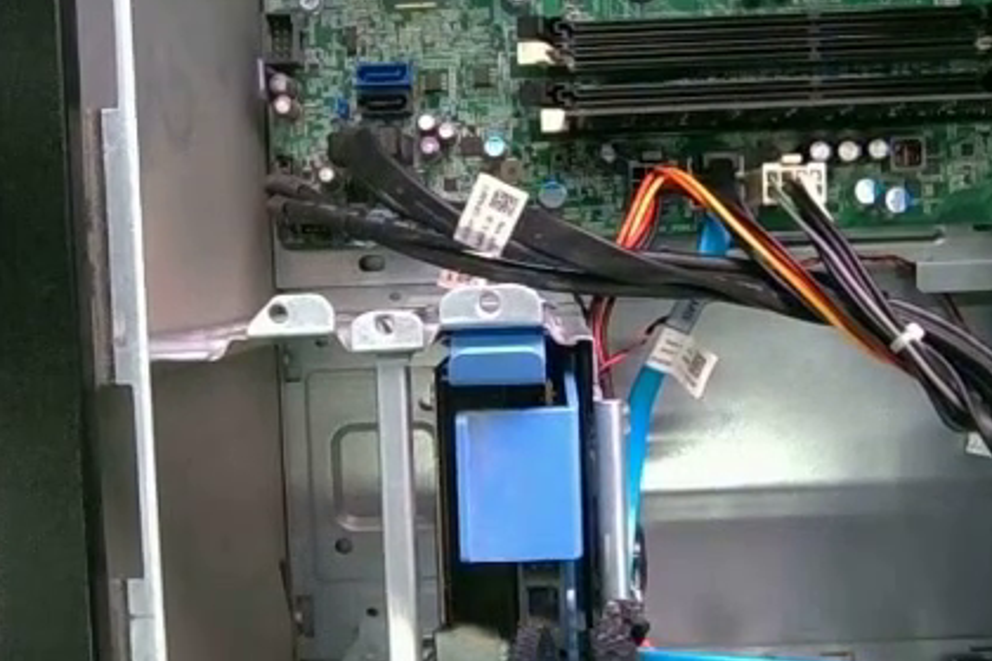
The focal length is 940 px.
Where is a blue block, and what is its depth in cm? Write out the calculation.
Position in the image: (513, 454)
Edges: (516, 412), (523, 560)
Apparent size = √((523 − 516)² + (560 − 412)²) = 148 px
Actual size ≈ 2.5 cm
Distance = focal length × actual size ÷ apparent size = 940 × 2.5 ÷ 148 = 15.9 cm
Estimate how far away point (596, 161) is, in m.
0.294
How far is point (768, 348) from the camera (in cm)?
31.5
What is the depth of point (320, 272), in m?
0.308
